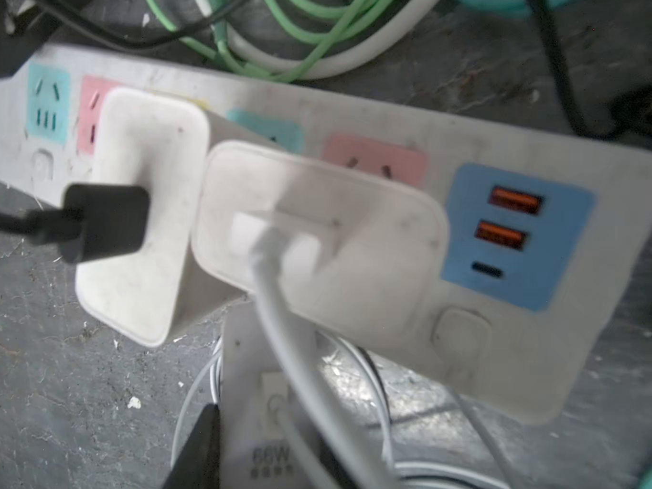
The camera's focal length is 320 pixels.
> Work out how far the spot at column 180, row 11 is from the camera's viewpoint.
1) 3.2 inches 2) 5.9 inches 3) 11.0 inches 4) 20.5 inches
2
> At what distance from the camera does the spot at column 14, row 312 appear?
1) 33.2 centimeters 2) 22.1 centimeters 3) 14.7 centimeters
2
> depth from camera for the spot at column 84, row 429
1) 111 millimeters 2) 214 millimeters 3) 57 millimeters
2
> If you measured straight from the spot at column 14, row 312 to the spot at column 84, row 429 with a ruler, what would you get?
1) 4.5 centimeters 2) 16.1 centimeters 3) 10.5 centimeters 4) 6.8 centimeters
3
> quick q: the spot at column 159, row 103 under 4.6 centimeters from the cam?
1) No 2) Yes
1
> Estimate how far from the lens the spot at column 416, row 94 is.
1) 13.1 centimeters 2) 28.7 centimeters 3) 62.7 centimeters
1
